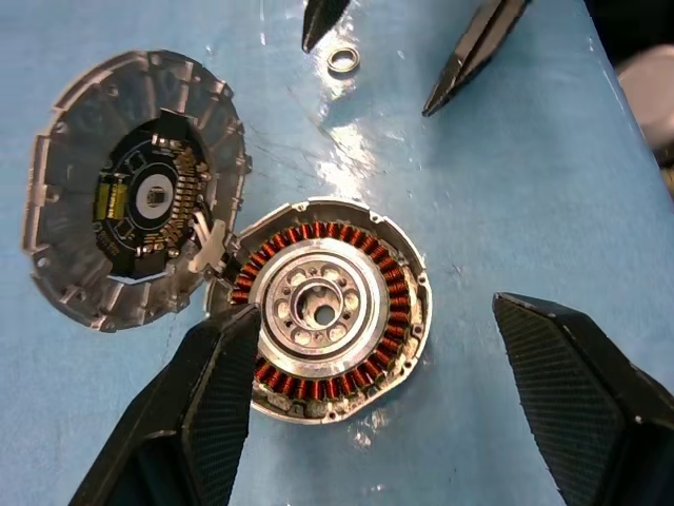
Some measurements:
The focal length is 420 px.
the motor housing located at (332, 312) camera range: 17.6 centimetres
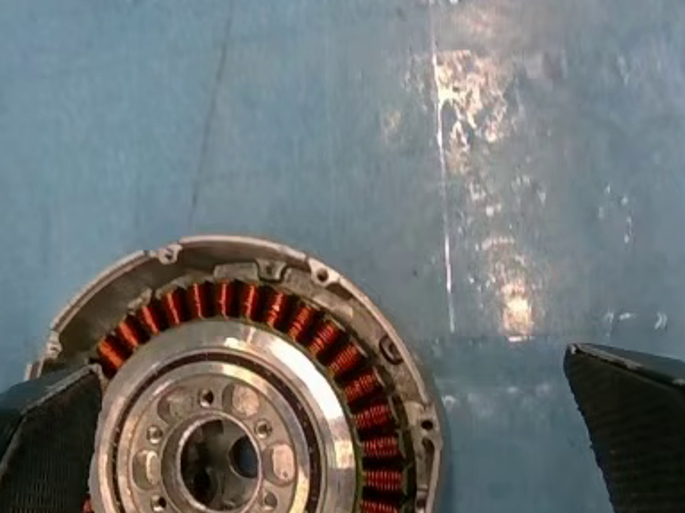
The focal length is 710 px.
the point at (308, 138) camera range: 17.4 centimetres
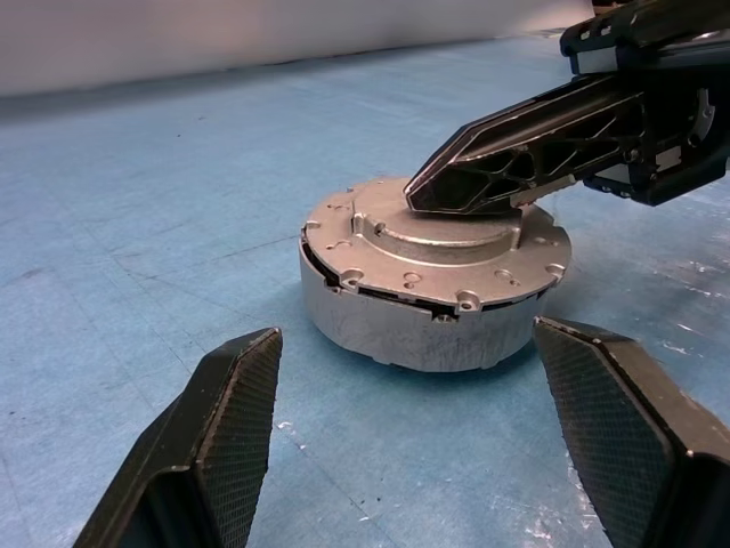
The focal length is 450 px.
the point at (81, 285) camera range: 18.2 centimetres
